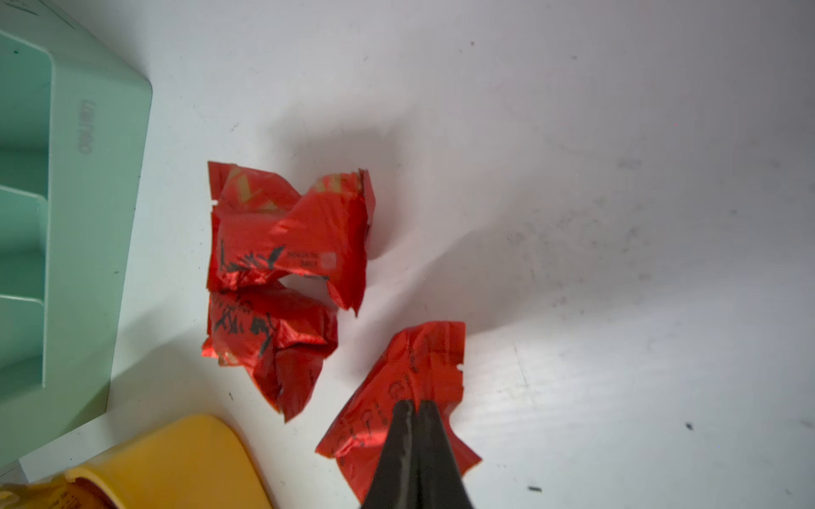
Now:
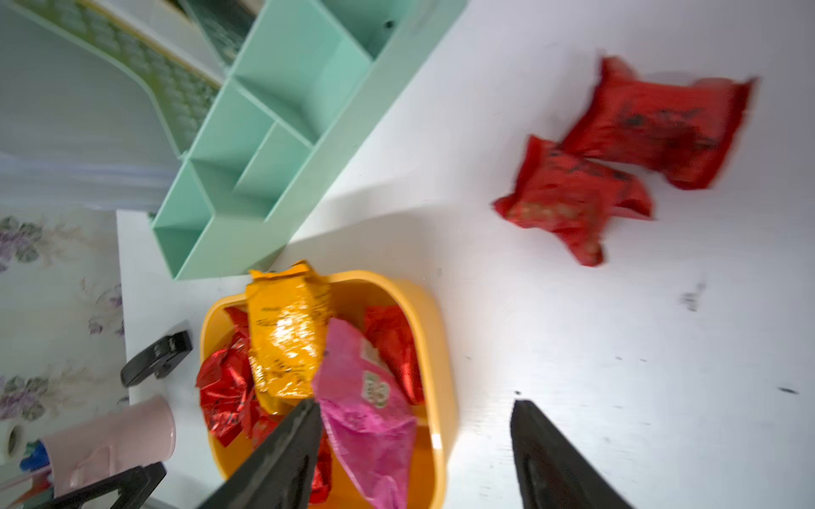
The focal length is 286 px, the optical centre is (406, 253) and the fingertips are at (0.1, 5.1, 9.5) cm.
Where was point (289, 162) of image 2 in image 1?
[31, 321]
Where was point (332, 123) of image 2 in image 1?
[46, 274]
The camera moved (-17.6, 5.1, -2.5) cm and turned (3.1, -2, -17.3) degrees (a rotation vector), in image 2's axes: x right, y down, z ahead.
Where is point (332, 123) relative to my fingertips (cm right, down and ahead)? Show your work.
In image 1: (46, 274)
Lens distortion: small
Corrected for the turn = (46, 274) rotated by (-3.1, 2, 17.3) degrees = (79, 186)
Disparity in x = 79 - 332 = -253 px
Pixels from centre = 79 - 406 = -327 px
Depth = (focal length * move right - pixels from centre * move ahead) / disparity = (286 * (-17.6) - (-327) * (-2.5)) / (-253) = (-5033.6 - 817.5) / (-253) = -5851.1 / (-253) = 23.1 cm
Right of the camera ~ -6.0 cm
Down from the camera ~ -9.8 cm
Offset = (right, down, depth) - fingertips = (-6.0, -9.8, 23.1) - (0.1, 5.1, 9.5) = (-6.1, -14.9, 13.6) cm
Is that point where the fingertips would close? no
